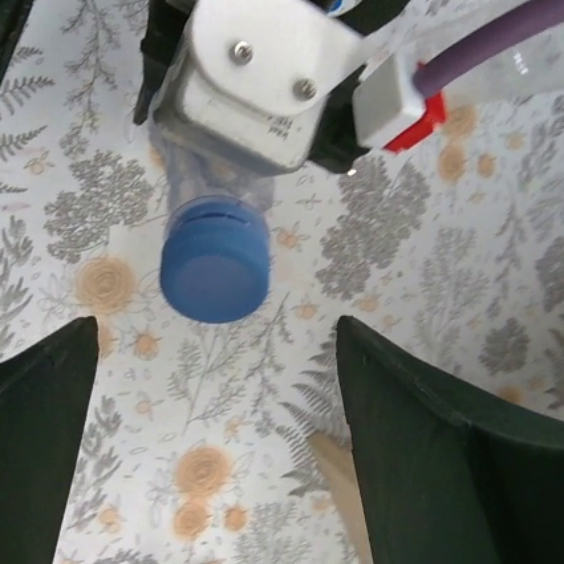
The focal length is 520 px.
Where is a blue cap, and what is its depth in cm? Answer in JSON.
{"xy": [215, 255], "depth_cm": 14.3}
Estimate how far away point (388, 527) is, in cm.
10.4
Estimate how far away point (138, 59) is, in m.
0.352
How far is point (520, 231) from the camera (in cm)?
48.7
